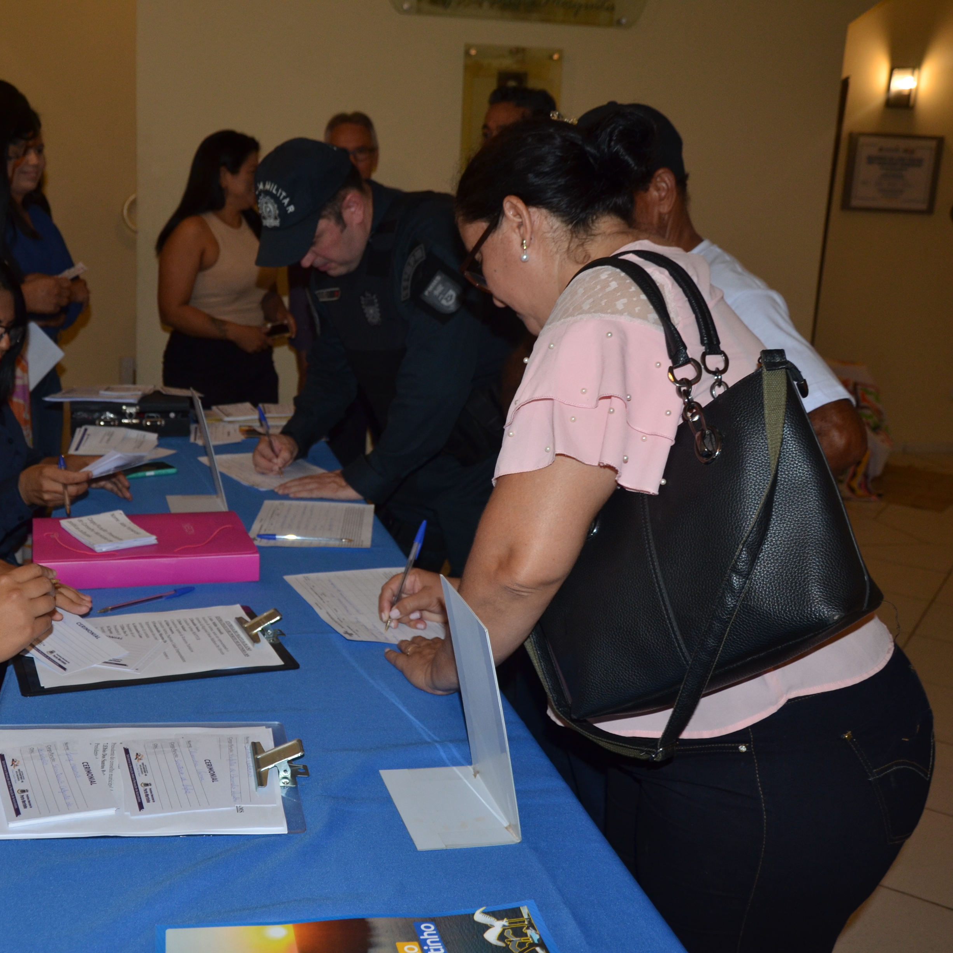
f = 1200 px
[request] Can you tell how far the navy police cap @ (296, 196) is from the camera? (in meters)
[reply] 1.986 m or so.
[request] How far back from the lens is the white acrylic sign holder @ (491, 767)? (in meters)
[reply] It's roughly 1.102 m from the lens.
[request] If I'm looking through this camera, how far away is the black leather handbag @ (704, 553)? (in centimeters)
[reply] I'd estimate 100.4 cm.
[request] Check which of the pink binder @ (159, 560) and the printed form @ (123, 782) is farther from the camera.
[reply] The pink binder sits farther back.
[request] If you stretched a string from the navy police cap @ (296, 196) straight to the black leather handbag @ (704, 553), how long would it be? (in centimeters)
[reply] Approximately 116.6 cm.
